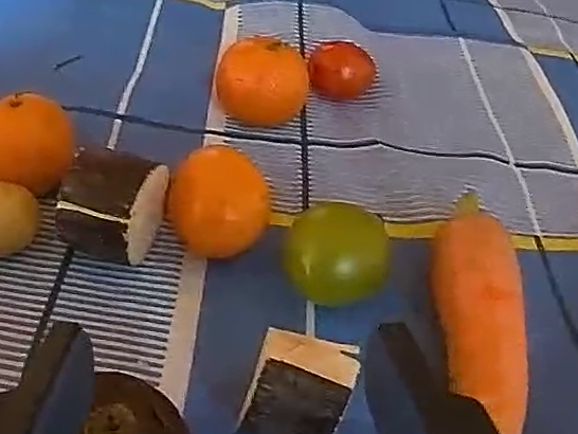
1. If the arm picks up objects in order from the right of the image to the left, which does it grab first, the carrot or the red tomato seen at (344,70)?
the carrot
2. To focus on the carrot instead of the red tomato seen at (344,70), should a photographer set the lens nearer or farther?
nearer
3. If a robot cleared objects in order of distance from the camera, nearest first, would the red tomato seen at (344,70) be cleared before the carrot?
no
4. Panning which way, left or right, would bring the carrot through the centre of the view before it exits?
right
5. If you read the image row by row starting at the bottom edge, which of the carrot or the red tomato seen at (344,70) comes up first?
the carrot
